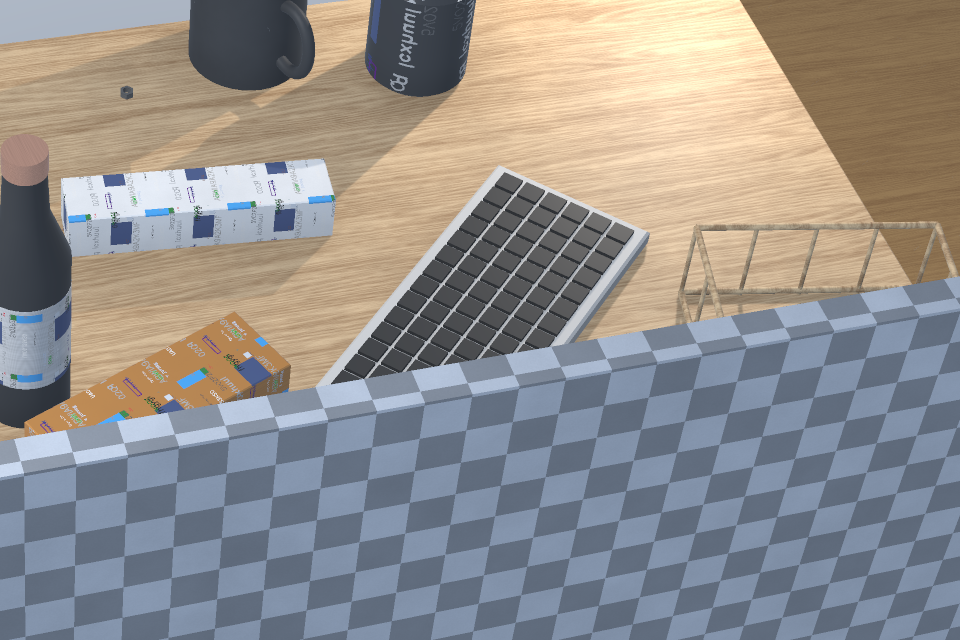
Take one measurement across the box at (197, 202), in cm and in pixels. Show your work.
True size ≈ 5.8 cm
Endpoints: (195, 168), (201, 245)
Size in the image = √((201 - 195)² + (245 - 168)²) = 77 px
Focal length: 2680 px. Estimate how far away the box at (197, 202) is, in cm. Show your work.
Distance from the camera = focal length × true size / size in the image = 2680 × 5.8 / 77 = 201.9 cm
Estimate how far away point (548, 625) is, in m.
1.370
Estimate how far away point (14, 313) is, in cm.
175.0
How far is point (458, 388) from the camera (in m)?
1.214
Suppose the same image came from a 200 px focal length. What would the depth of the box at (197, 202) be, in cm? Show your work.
Distance from the camera = focal length × true size / size in the image = 200 × 5.8 / 77 = 15.1 cm
